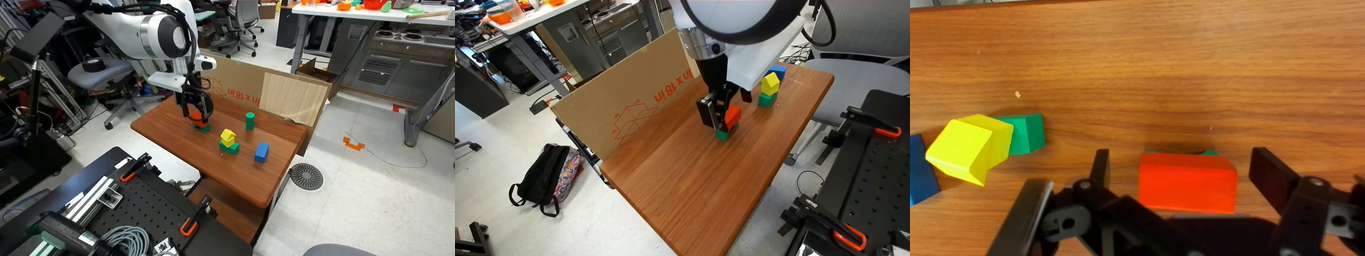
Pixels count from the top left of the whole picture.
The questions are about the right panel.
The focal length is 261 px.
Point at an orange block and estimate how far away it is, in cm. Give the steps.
Position in the image: (1187, 184)
Edge pixels: (1138, 180), (1236, 185)
Size in pixels = sqrt((1236 - 1138)^2 + (185 - 180)^2) = 98 px
True size: about 6.4 cm
Depth = focal length * true size / size in pixels = 261 * 6.4 / 98 = 17.0 cm
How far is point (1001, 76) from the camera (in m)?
0.23
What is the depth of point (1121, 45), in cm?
21.6
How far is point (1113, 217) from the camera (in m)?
0.09
